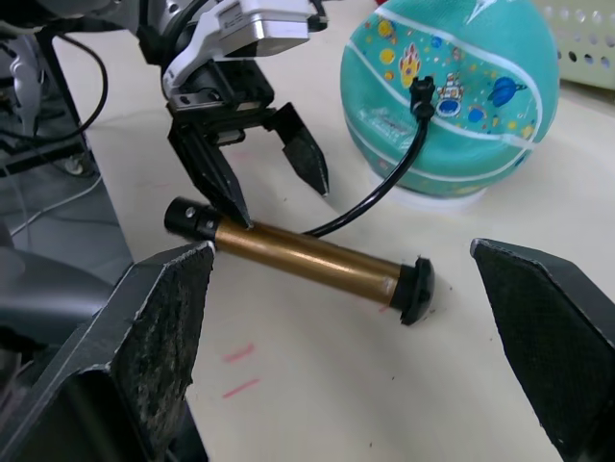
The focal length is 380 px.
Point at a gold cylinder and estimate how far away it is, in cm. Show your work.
Pixel: (308, 257)
Edge pixels: (217, 228), (396, 286)
Apparent size = √((396 - 217)² + (286 - 228)²) = 188 px
Physical size ≈ 12.7 cm
Distance = focal length × physical size / apparent size = 380 × 12.7 / 188 = 25.7 cm
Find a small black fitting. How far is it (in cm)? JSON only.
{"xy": [421, 89], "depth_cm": 27.8}
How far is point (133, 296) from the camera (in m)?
0.066
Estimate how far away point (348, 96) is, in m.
0.323
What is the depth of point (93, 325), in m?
0.061
